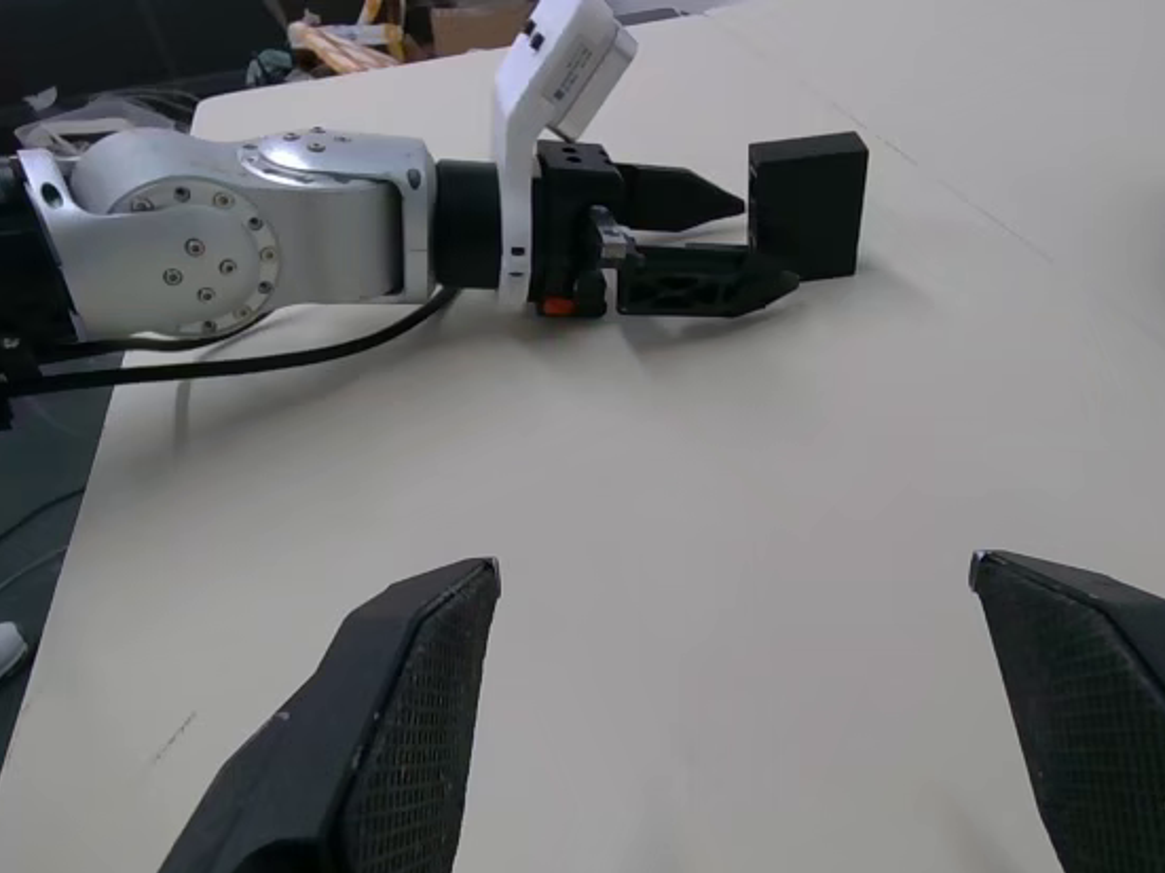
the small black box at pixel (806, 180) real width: 47 mm
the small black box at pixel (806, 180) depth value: 337 mm
